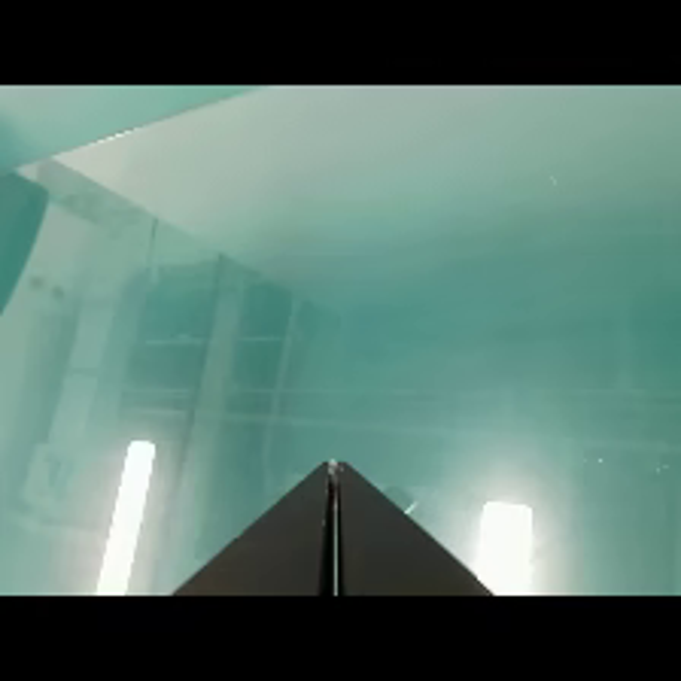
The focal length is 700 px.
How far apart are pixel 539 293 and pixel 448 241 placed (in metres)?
0.078

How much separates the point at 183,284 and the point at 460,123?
27.8 centimetres

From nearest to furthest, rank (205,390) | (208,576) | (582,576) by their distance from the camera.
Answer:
(208,576) < (582,576) < (205,390)

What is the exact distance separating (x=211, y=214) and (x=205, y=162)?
0.060m

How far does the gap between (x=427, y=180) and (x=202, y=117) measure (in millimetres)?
283

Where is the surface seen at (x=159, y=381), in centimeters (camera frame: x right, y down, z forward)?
(-12.1, 0.3, 62.5)

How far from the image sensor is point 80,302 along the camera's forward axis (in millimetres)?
733

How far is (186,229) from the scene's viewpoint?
0.656 metres

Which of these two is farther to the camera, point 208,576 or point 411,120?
point 411,120

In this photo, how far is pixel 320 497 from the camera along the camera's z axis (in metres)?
0.145

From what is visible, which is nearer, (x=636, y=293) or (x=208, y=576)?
(x=208, y=576)

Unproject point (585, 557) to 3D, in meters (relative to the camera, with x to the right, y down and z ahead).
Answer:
(0.160, 0.099, 0.385)

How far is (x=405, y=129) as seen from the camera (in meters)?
0.527

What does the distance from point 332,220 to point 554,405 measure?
0.760 ft

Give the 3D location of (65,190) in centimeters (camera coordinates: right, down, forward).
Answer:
(-26.4, -21.7, 80.3)

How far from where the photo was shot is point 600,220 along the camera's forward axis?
0.424 metres

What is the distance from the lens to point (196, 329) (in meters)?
0.613

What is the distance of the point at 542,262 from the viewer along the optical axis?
0.438 meters

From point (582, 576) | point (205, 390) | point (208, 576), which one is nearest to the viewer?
point (208, 576)

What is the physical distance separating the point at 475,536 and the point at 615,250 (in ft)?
0.622

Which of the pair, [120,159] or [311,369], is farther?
[120,159]

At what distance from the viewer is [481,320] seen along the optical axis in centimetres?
45.3

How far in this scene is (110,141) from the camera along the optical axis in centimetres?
77.0
